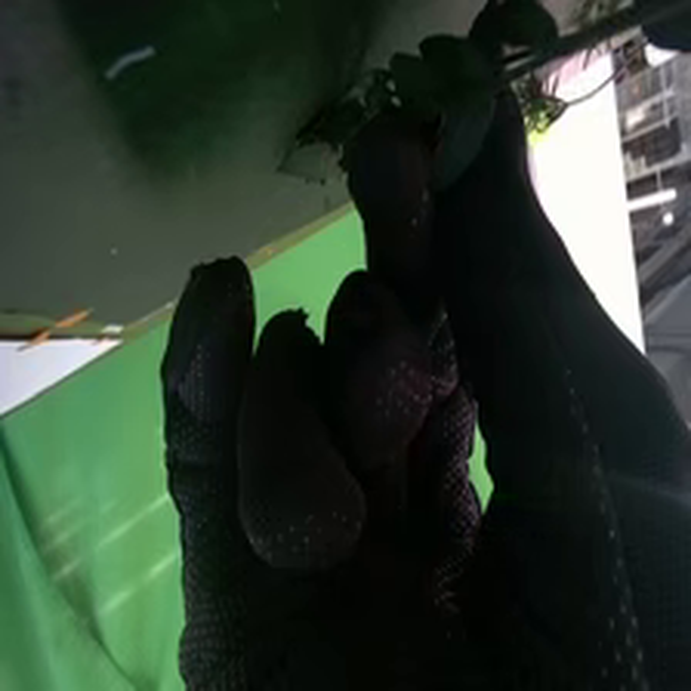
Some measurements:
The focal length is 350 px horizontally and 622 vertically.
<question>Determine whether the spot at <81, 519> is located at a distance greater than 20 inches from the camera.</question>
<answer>Yes.</answer>
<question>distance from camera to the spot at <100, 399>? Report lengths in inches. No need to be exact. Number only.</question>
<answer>42</answer>
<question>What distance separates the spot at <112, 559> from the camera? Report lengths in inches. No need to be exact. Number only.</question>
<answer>44</answer>
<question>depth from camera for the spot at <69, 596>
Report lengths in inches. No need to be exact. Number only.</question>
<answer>42</answer>
